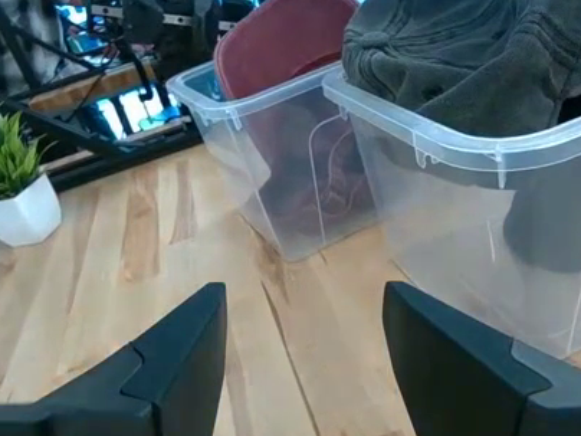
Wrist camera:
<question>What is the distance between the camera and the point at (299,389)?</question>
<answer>29.1 centimetres from the camera.</answer>
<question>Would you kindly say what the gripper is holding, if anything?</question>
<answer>Nothing, it's empty.</answer>
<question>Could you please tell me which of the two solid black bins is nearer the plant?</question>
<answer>The bins are clear, not black.</answer>
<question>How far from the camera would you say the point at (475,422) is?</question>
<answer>Its depth is about 7.0 centimetres.</answer>
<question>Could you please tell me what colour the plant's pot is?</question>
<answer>The plant's pot is white.</answer>
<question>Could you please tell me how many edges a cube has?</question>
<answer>A cube has 12 edges.</answer>
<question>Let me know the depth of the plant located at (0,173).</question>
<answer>Approximately 53.5 centimetres.</answer>
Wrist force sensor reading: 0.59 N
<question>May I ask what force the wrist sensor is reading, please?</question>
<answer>0.59 N</answer>
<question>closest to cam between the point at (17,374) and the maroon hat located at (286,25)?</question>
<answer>The point at (17,374) sits closer.</answer>
